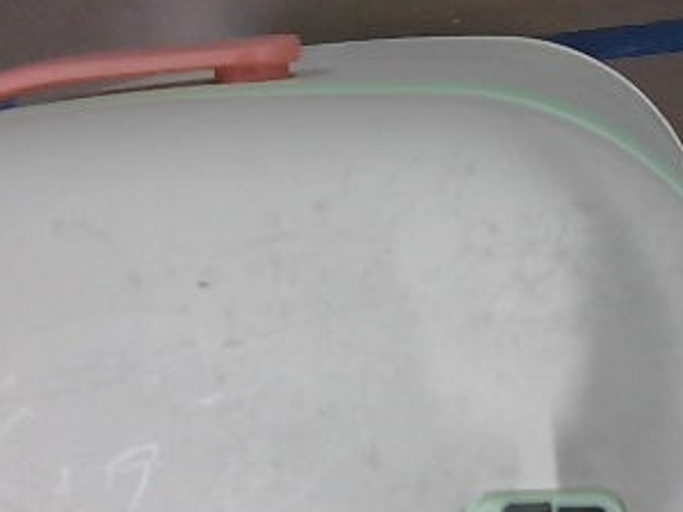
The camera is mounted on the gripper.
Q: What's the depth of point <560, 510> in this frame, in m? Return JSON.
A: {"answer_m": 0.156}
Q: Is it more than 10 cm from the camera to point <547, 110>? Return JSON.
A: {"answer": true}
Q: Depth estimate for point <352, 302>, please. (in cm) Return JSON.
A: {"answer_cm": 16.6}
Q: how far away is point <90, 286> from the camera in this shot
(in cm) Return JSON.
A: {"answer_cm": 17.6}
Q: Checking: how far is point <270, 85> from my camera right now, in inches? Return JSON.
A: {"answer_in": 7.4}
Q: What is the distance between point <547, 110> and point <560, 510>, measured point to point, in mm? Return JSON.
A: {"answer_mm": 63}
